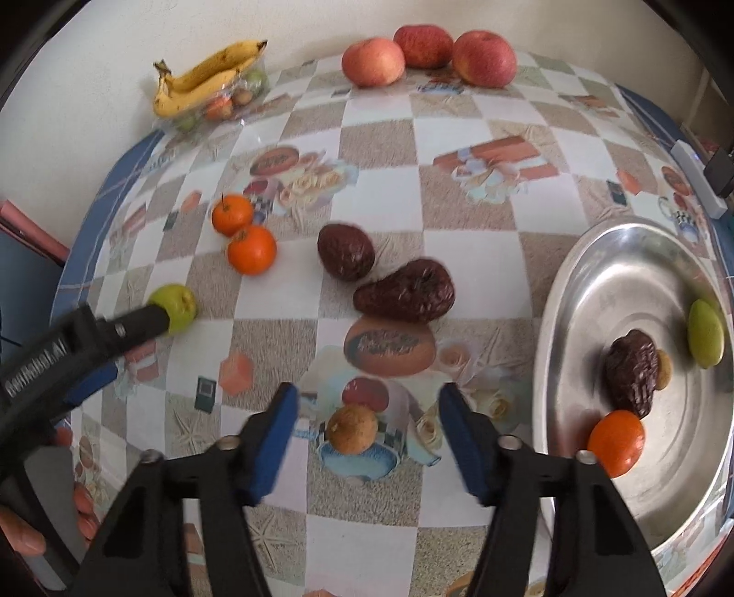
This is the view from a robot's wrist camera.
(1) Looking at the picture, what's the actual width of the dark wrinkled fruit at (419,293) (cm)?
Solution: Approximately 2.8 centimetres.
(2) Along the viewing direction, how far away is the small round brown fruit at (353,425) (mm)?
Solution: Approximately 130 millimetres.
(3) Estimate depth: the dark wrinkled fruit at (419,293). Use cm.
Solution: Approximately 13.8 centimetres.
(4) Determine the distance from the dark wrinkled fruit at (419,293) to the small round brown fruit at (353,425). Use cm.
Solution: Approximately 7.3 centimetres.
